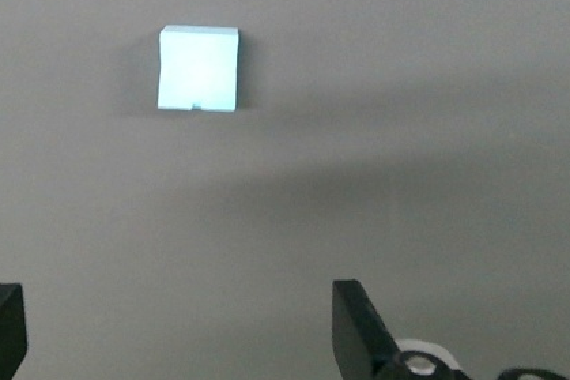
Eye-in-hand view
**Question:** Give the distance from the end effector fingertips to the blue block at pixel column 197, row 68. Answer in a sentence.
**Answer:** The gap between the jaw tips and the blue block at pixel column 197, row 68 is about 0.252 metres.

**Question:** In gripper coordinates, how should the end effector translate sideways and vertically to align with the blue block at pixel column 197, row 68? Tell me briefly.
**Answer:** Move 0.002 metres left and 0.077 metres up.

